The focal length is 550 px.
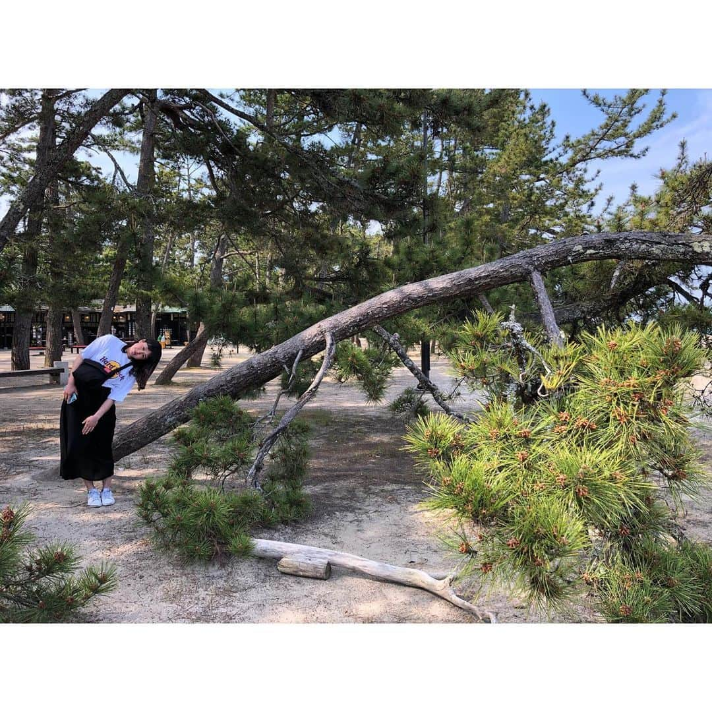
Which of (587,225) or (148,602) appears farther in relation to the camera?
(587,225)

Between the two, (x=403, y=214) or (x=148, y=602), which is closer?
(x=148, y=602)

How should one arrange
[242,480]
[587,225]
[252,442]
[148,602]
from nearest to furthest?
[148,602], [252,442], [242,480], [587,225]

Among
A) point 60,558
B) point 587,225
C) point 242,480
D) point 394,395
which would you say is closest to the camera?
point 60,558

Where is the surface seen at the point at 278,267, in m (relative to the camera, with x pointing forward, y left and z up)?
(5.14, 0.72, 0.82)

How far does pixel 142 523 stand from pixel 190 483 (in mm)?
397

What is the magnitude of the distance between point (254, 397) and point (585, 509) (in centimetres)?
316

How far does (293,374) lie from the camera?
8.98 feet

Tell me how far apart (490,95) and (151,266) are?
8.70 feet

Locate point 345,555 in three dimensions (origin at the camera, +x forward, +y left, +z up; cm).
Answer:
(231, 5, -84)

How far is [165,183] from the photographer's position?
594 centimetres

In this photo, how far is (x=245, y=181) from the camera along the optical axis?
4.83 metres

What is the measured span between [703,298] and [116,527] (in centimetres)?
343

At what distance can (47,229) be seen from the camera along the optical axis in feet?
22.4

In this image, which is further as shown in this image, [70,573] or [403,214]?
[403,214]

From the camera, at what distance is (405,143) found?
8.61 m

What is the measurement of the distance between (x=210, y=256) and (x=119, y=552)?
11.3 meters

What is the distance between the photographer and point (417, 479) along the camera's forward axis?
12.8 ft

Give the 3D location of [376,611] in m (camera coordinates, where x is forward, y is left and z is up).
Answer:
(2.01, -0.08, -0.93)

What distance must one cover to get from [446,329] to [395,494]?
1.11 meters

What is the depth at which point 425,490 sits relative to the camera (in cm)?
314

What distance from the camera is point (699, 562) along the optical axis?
1.67 meters

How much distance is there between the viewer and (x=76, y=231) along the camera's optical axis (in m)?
3.93
